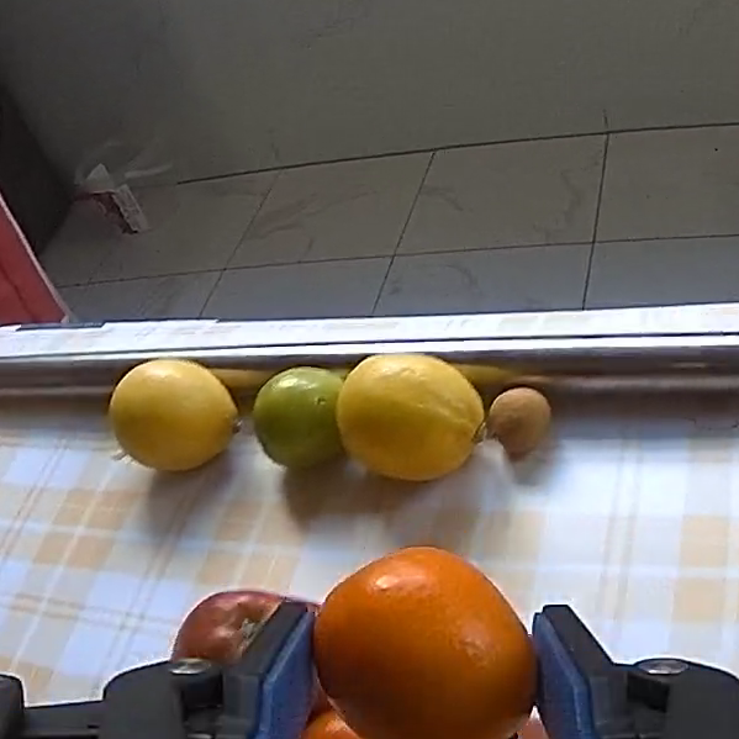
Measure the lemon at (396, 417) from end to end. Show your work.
Real size: about 6.2 cm
Endpoints: (337, 417), (483, 417)
Size in the image = 483 - 337 = 146 px
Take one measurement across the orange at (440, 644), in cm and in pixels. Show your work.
Real size: about 3.0 cm
Endpoints: (353, 728), (499, 589)
Size in the image = sqrt((499 - 353)^2 + (728 - 589)^2) = 202 px
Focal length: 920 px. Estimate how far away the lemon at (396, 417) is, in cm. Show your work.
Distance from the camera = focal length * real size / size in the image = 920 * 6.2 / 146 = 39.1 cm
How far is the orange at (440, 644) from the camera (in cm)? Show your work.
Distance from the camera = focal length * real size / size in the image = 920 * 3.0 / 202 = 13.7 cm
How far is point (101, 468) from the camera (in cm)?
48.3
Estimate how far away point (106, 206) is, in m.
1.621
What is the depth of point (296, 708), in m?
0.118
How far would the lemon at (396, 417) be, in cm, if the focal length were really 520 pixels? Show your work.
Distance from the camera = focal length * real size / size in the image = 520 * 6.2 / 146 = 22.1 cm
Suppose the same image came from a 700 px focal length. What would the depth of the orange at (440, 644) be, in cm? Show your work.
Distance from the camera = focal length * real size / size in the image = 700 * 3.0 / 202 = 10.4 cm
